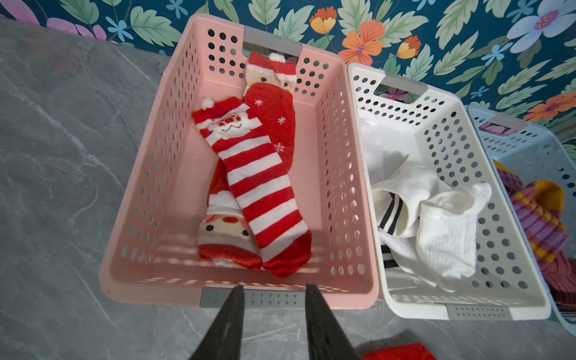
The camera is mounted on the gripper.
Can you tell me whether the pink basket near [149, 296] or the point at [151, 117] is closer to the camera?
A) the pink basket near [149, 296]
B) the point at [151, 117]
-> A
